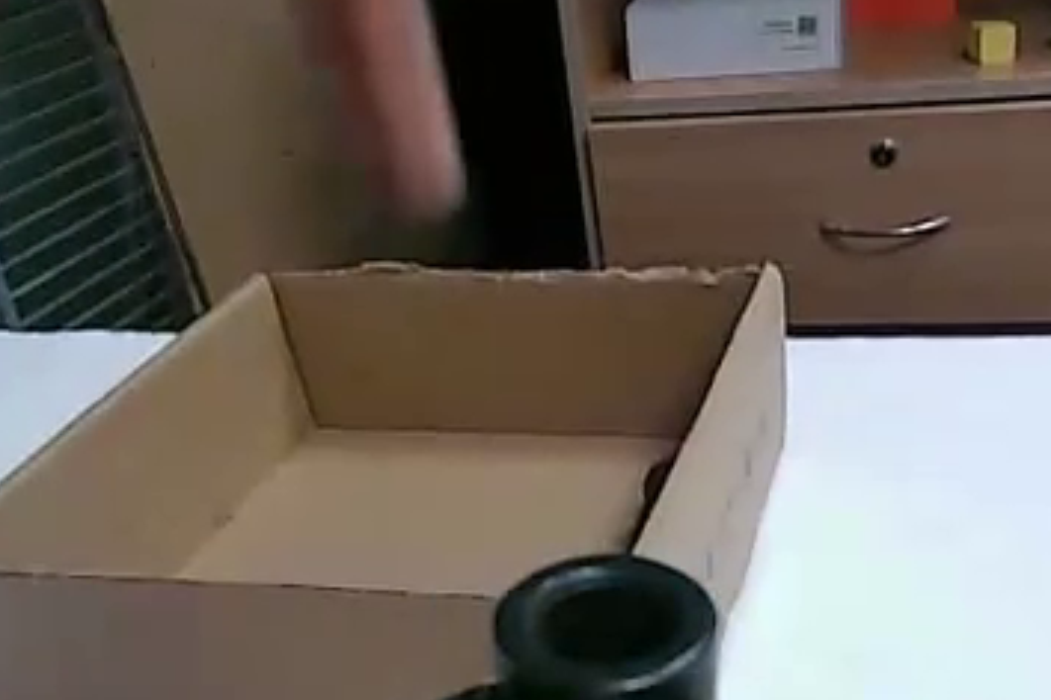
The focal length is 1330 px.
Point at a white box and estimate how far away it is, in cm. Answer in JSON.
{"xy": [755, 22], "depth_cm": 112.4}
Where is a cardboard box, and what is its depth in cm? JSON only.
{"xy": [253, 559], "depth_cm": 35.3}
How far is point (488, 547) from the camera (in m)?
0.346
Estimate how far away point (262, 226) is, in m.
1.297
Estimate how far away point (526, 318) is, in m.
0.380
